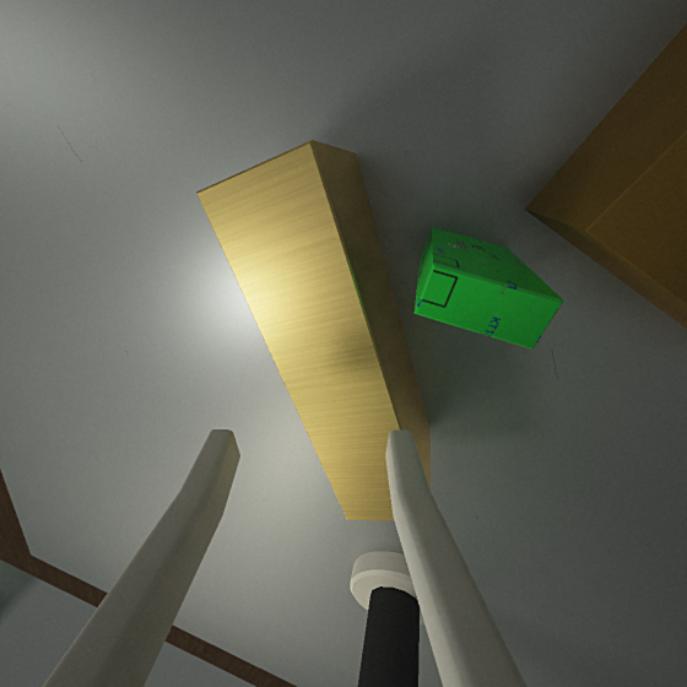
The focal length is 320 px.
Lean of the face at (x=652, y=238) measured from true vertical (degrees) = 90
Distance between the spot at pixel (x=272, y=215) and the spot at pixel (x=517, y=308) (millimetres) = 86
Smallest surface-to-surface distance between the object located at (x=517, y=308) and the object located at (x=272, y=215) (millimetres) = 19
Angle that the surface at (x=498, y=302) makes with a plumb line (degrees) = 90
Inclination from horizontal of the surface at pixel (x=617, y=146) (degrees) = 90
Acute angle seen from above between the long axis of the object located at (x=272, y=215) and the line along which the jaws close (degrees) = 71
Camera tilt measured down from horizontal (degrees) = 59
